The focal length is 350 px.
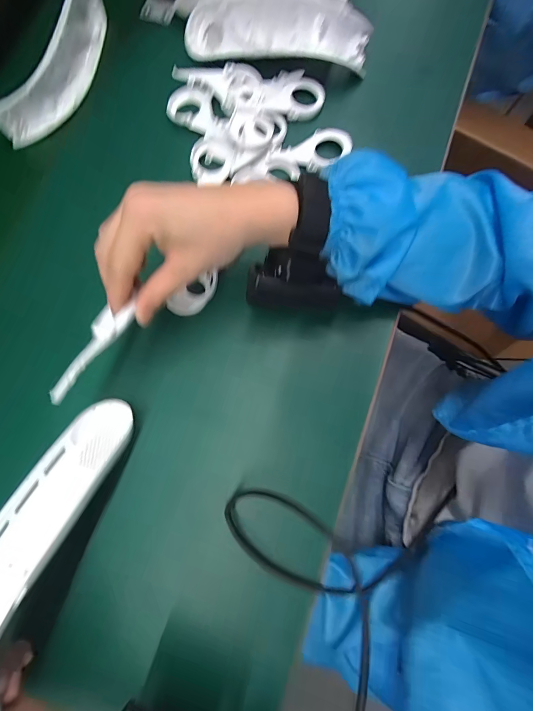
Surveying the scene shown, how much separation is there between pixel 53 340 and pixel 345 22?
1.614 ft

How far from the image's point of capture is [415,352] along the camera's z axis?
499mm

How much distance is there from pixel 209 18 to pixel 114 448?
44.9 centimetres

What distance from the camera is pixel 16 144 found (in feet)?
1.20

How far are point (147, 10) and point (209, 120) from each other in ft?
0.65

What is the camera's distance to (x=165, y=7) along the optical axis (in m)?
0.37

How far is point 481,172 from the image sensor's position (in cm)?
28.7

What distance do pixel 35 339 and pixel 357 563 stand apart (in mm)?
463

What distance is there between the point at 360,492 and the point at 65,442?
342mm

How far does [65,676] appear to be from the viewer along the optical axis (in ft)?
0.98

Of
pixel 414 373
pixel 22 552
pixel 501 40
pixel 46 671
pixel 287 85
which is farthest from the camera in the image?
pixel 501 40

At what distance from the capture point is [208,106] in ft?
1.14

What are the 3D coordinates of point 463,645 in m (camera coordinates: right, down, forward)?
(0.115, 0.168, 0.221)

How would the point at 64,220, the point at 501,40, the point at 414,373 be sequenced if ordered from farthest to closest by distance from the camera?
the point at 501,40, the point at 414,373, the point at 64,220

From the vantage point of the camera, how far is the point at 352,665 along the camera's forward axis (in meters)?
0.36

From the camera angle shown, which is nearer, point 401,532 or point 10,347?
point 401,532

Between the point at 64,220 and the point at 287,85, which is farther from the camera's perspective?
the point at 64,220

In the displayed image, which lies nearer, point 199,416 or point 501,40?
point 199,416

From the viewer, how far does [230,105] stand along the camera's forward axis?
35.0 centimetres

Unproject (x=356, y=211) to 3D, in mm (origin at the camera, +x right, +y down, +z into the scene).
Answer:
(62, -101, 235)

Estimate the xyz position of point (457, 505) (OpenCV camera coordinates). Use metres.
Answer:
(0.171, 0.133, 0.330)

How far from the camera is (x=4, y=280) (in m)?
0.41

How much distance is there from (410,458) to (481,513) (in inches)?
3.95
